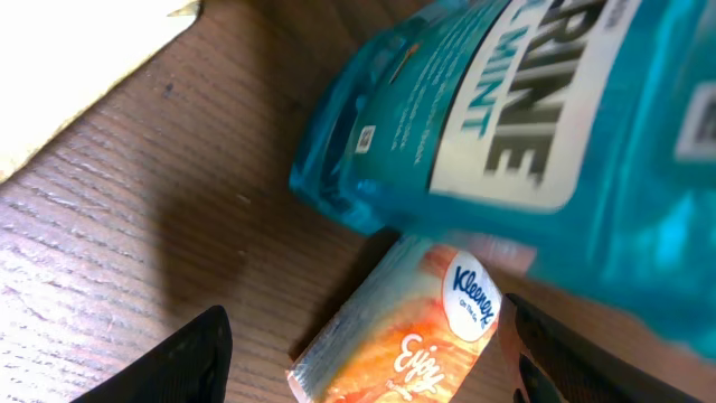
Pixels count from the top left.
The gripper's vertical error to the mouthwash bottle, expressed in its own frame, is 5.7 centimeters up.
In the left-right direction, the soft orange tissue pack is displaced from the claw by 2.0 centimeters to the right.
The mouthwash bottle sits 6.3 centimeters from the camera.
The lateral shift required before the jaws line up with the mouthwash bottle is 2.6 centimeters to the right.
